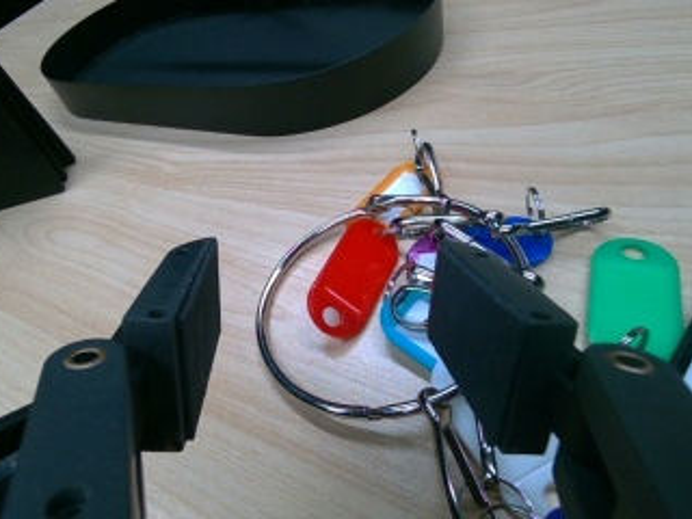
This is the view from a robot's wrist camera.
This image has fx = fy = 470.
Going to the green tag @ (x=636, y=286) after the red tag @ (x=347, y=290), would the gripper head left or right? right
Suppose a robot drags the green tag @ (x=636, y=286) a little to the right. Relative to the image, is that away from the centre or toward the centre? away from the centre
